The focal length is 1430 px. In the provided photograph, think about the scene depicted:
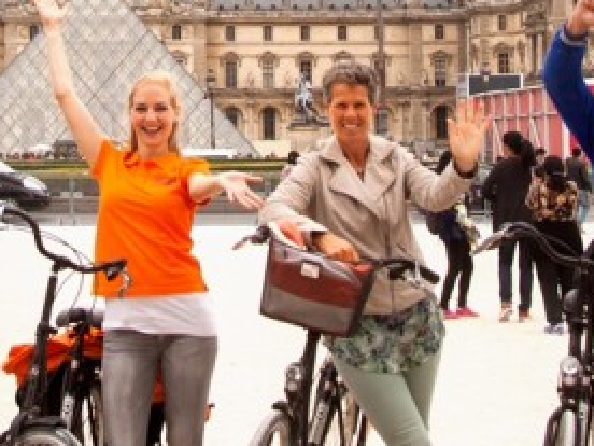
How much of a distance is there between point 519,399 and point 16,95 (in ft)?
139

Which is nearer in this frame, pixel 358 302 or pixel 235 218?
pixel 358 302

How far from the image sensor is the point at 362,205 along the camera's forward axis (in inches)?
156

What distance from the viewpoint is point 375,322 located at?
12.7ft

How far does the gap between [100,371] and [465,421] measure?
3.04 metres

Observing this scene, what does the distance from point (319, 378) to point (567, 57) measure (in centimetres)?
116

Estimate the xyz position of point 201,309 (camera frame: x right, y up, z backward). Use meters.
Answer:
(-0.27, -0.23, -3.92)

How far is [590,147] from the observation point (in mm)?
4197

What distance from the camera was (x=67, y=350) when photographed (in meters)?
4.02

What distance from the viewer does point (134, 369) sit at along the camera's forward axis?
12.8ft

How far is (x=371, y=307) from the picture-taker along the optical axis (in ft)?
12.7

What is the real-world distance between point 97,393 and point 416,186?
1097 mm

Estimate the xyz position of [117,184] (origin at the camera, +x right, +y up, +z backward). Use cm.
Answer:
(-51, 11, -398)

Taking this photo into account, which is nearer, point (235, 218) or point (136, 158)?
point (136, 158)

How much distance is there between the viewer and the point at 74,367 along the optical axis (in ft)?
13.2

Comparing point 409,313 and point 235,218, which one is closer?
point 409,313

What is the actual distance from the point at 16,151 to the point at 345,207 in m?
45.6

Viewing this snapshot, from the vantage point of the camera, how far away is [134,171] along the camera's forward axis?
4.02 metres

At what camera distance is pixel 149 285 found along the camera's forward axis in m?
3.89

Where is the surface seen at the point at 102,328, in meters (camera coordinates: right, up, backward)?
(-0.57, -0.30, -4.12)

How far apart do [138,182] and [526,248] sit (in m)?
7.42
